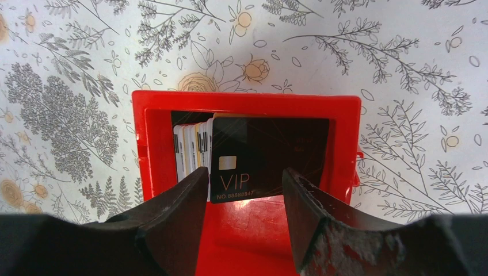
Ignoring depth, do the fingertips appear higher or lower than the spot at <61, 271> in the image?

Higher

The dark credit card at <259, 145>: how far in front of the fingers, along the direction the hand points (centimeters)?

~1.2 cm

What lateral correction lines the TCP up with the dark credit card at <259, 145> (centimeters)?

Right 0.9 cm

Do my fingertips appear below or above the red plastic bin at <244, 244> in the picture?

Above

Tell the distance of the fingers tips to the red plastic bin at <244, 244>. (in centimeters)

~11.7 cm

